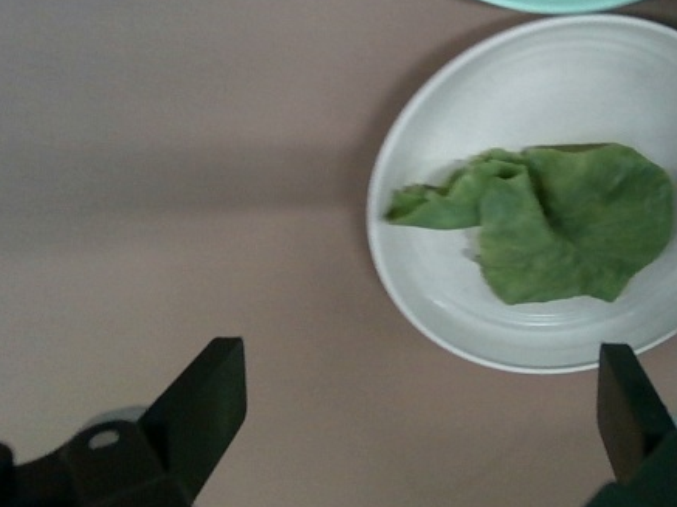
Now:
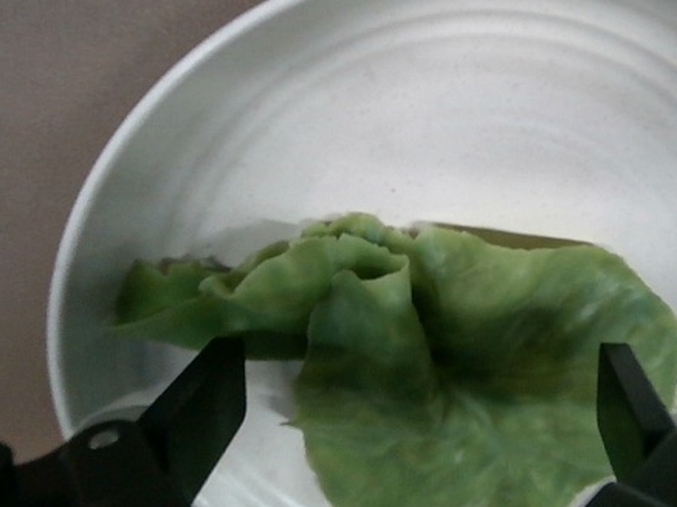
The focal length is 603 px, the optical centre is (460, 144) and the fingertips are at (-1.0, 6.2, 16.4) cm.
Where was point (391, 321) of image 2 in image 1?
[521, 198]
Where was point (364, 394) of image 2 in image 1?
[511, 237]
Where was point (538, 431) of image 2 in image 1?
[602, 243]
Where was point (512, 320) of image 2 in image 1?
[580, 188]
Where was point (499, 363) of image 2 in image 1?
[577, 210]
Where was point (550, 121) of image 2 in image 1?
[585, 85]
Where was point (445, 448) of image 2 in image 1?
[556, 258]
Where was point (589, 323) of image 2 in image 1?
[620, 184]
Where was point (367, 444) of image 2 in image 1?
[515, 263]
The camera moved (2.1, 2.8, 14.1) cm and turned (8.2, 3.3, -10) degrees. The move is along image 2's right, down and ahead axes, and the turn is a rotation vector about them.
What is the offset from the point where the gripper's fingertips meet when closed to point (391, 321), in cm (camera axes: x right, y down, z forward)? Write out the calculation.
Same point in image 1: (521, 198)
Lens distortion: small
Corrected for the turn = (521, 198) rotated by (-8.2, -3.3, 10) degrees = (469, 293)
Parallax in x = 469 - 391 = 78 px
Pixels from centre = 469 - 460 = 9 px
Depth = (focal length * move right - pixels from centre * move ahead) / parallax = (603 * 2.1 - 9 * 14.1) / 78 = (1266.3 - 126.9) / 78 = 1139.4 / 78 = 14.6 cm
Right of the camera = (x - centre x) * depth / focal length = (391 - 460) * 14.6 / 603 = -1.7 cm
Down from the camera = (y - centre y) * depth / focal length = (321 - 144) * 14.6 / 603 = 4.3 cm
Offset = (right, down, depth) - fingertips = (-1.7, 4.3, 14.6) - (-1.0, 6.2, 16.4) = (-0.7, -1.9, -1.8) cm
Between the fingers? no
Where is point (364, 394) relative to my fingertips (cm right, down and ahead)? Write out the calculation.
Same point in image 1: (511, 237)
Lens distortion: small
Corrected for the turn = (511, 237) rotated by (-8.2, -3.3, 10) degrees = (452, 332)
Parallax in x = 452 - 364 = 88 px
Pixels from centre = 452 - 460 = -8 px
Depth = (focal length * move right - pixels from centre * move ahead) / parallax = (603 * 2.1 - (-8) * 14.1) / 88 = (1266.3 - (-112.8)) / 88 = 1379.1 / 88 = 15.7 cm
Right of the camera = (x - centre x) * depth / focal length = (364 - 460) * 15.7 / 603 = -2.5 cm
Down from the camera = (y - centre y) * depth / focal length = (394 - 144) * 15.7 / 603 = 6.5 cm
Offset = (right, down, depth) - fingertips = (-2.5, 6.5, 15.7) - (-1.0, 6.2, 16.4) = (-1.5, 0.3, -0.7) cm
Between the fingers? yes
